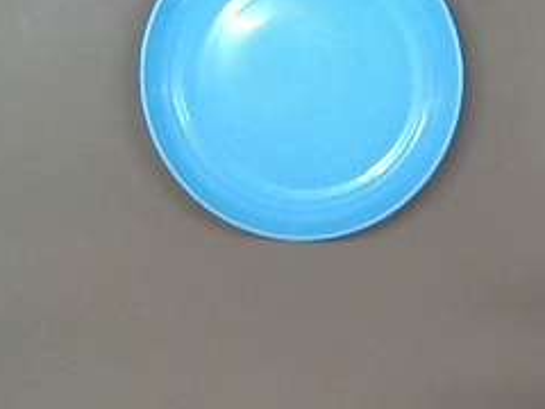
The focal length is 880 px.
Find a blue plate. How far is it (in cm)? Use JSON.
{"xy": [300, 48], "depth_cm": 55.9}
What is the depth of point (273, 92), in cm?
56.4
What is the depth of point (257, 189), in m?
0.573
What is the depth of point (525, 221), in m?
0.586
